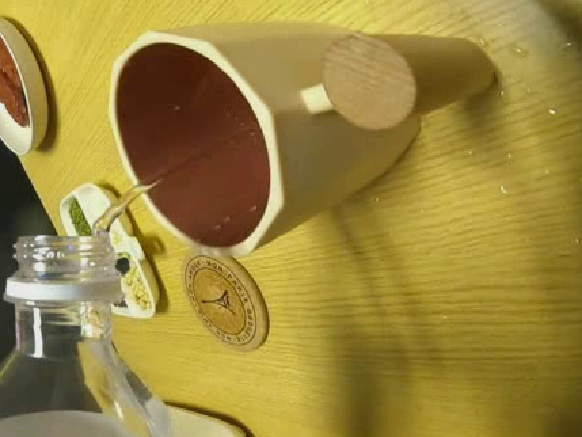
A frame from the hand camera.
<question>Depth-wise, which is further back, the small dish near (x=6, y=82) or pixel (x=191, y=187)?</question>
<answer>small dish near (x=6, y=82)</answer>
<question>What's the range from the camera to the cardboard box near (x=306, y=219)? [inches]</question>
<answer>Not in frame</answer>
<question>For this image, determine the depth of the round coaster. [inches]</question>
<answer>13.6</answer>
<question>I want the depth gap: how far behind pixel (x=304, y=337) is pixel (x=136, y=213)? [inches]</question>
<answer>3.8</answer>
